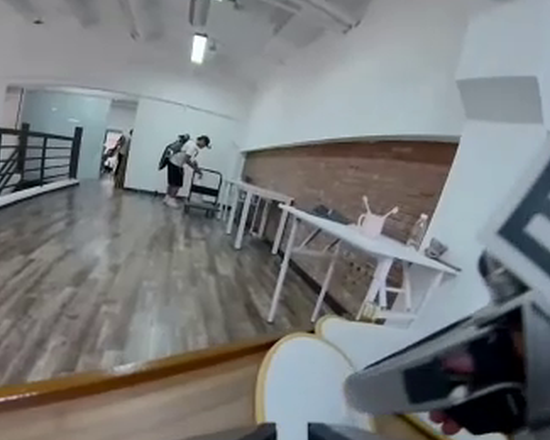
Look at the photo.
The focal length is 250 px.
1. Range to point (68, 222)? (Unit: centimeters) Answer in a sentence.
The estimated depth of point (68, 222) from the camera is 259.0 cm.
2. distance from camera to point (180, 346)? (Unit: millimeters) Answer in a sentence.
From the viewpoint of this photo, point (180, 346) is 1129 mm away.
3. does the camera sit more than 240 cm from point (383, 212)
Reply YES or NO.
NO
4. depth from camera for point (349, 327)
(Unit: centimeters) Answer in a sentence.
Point (349, 327) has a depth from the camera of 29.1 cm.
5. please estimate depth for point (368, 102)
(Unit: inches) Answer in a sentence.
In camera coordinates, point (368, 102) has a depth of 81.2 in.
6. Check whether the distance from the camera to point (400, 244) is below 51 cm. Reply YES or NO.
NO
